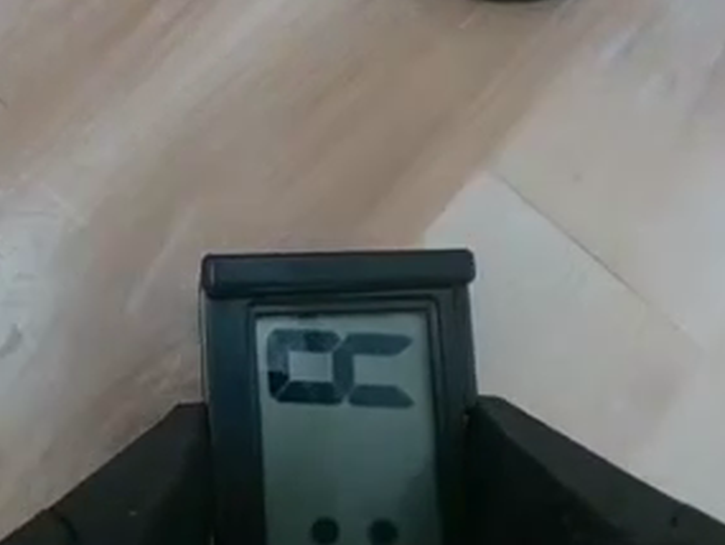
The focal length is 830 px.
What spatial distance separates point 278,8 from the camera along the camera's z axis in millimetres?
130

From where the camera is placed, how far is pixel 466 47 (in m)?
0.14

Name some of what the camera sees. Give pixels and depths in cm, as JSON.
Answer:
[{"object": "small black LCD display", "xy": [339, 370], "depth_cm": 10.0}]

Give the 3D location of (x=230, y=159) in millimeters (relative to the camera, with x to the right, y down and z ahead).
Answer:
(-20, -17, 122)

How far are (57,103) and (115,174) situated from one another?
0.046 ft

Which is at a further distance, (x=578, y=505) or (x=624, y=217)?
(x=624, y=217)

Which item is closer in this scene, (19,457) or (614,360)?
(19,457)

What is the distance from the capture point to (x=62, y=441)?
108mm

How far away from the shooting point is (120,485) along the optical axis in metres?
0.08

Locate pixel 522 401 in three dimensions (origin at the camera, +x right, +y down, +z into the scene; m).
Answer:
(0.023, 0.019, 0.124)

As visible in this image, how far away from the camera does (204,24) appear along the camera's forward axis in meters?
0.13

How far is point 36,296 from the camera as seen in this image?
0.366ft

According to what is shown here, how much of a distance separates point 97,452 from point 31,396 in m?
0.01

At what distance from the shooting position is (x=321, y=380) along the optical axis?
9.9 cm

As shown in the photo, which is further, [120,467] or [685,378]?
[685,378]

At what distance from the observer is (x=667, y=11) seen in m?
0.14

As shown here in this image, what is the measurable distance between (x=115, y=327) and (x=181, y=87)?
1.49 inches

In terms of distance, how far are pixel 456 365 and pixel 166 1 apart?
0.07 metres
